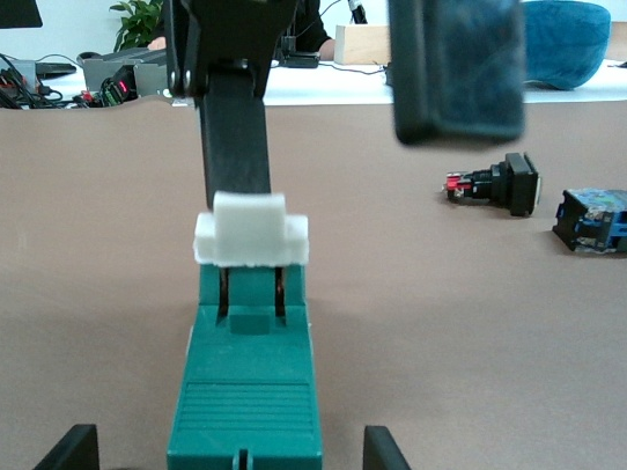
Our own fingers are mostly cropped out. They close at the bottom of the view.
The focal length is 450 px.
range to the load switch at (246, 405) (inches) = 5.3
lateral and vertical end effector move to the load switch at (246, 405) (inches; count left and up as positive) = [-0.2, 1.1]
